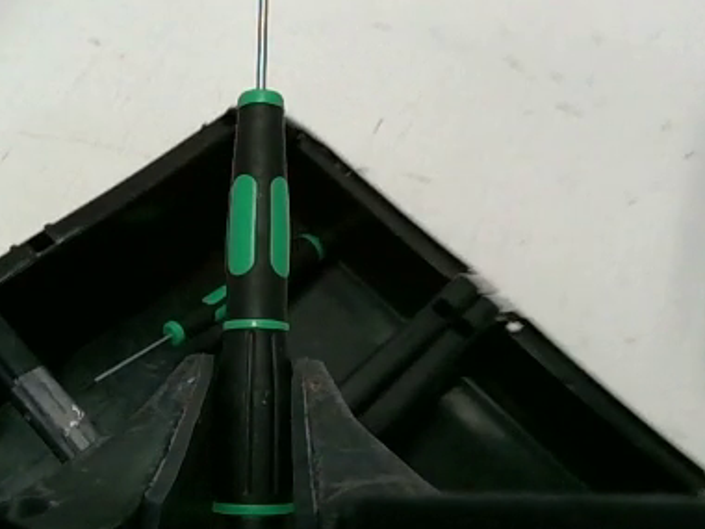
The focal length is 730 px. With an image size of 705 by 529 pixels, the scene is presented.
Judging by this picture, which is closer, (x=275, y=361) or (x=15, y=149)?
(x=275, y=361)

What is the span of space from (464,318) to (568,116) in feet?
0.69

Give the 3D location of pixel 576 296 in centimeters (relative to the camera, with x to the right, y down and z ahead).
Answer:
(10.8, 1.6, 36.4)

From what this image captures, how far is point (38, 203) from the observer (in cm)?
34.4

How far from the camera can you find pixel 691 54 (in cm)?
46.1

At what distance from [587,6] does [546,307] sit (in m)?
0.22

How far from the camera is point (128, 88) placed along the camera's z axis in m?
0.39

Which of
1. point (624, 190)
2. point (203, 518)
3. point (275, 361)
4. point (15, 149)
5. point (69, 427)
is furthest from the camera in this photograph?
point (624, 190)

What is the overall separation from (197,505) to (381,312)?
246mm

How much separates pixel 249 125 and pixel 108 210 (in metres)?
0.12

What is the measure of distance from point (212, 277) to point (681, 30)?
13.14 inches

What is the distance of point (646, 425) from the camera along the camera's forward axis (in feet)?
0.96

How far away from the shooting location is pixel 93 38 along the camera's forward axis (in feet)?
1.32

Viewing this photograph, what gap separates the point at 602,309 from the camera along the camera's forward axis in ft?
1.19

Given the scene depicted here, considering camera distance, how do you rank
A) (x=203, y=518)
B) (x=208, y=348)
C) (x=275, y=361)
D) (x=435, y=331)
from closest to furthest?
(x=203, y=518) < (x=275, y=361) < (x=435, y=331) < (x=208, y=348)

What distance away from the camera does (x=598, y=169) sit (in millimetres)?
406

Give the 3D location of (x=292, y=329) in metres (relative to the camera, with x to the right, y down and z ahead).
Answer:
(-0.028, 0.030, 0.333)

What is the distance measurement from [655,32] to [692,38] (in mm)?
23

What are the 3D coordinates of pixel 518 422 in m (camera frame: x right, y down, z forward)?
(0.072, 0.069, 0.323)

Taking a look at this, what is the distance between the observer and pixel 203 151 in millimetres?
277

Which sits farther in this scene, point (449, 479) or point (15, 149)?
point (15, 149)

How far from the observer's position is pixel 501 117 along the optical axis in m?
0.41

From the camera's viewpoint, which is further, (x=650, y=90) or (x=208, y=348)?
(x=650, y=90)
